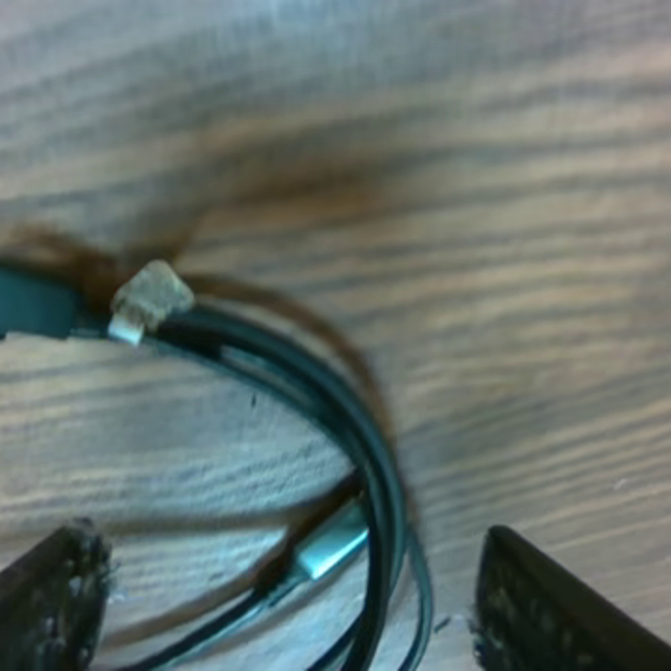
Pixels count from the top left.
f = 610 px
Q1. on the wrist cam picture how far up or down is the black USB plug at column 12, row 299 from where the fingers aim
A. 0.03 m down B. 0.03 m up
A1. B

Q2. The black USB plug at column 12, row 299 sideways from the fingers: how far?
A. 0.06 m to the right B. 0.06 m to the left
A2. B

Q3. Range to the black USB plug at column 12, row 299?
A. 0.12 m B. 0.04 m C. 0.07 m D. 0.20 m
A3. A

